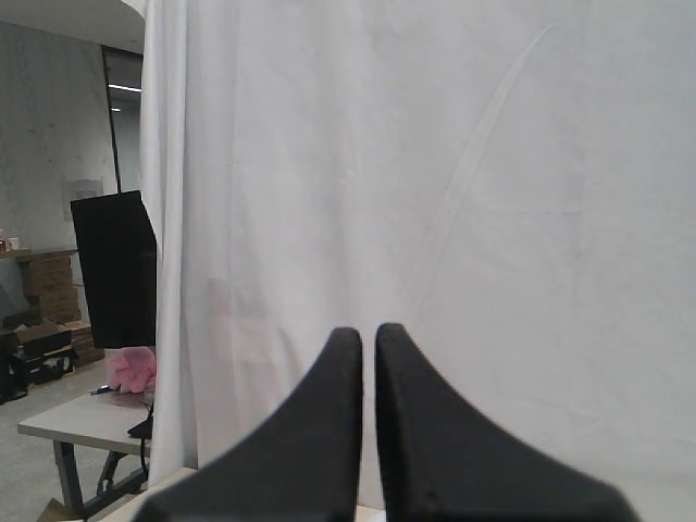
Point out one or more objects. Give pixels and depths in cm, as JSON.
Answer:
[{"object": "white curtain", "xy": [436, 162], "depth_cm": 72.4}]

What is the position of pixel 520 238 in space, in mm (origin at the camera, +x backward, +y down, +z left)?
(-691, -2, -222)

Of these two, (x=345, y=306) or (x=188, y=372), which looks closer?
(x=345, y=306)

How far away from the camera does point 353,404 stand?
0.084m

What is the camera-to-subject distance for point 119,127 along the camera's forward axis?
452.8cm

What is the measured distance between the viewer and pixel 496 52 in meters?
0.678

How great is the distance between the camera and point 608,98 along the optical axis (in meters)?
0.632

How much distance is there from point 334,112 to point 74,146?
13.471 ft

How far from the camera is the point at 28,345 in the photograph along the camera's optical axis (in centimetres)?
311.1

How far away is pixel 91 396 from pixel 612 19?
1364 millimetres

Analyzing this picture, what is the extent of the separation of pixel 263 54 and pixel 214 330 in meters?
0.454

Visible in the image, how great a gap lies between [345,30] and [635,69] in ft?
1.218

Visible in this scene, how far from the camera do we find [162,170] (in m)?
0.907

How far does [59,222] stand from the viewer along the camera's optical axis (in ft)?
13.546

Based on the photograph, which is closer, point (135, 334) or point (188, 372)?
point (188, 372)

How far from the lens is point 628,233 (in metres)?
0.637

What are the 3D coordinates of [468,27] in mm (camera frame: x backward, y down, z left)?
(-689, -271, -154)

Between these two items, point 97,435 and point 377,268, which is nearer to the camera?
point 377,268
